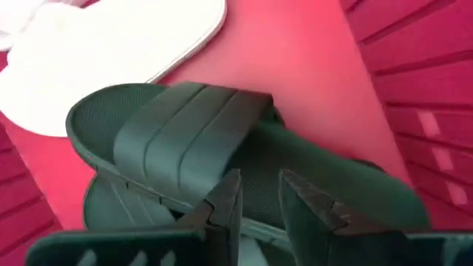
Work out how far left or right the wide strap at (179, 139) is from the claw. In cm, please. Looks like 4.5 centimetres left.
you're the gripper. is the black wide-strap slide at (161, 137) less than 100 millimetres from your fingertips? Yes.
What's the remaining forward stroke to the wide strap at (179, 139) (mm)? 35 millimetres from the fingertips.
